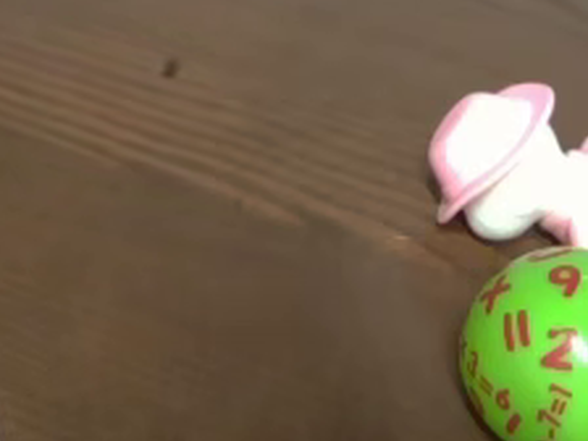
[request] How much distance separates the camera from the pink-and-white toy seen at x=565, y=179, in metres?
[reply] 0.320 m
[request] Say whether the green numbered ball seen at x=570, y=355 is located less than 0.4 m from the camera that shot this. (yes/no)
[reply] Yes
